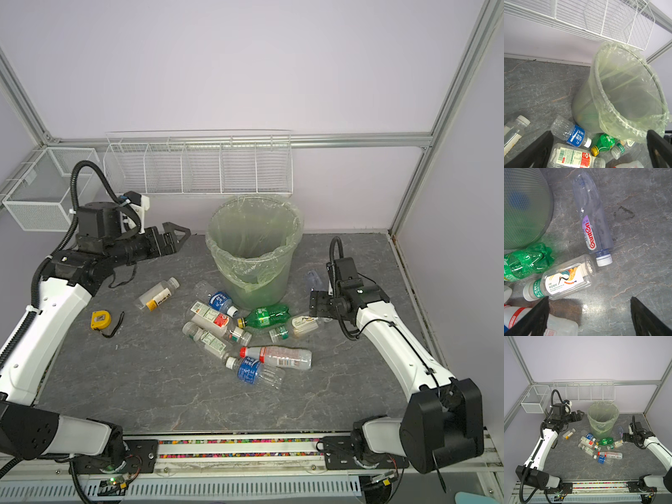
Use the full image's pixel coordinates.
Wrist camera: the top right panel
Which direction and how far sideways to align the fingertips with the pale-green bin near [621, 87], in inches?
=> 4.3 to the right
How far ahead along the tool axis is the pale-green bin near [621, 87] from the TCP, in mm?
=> 311
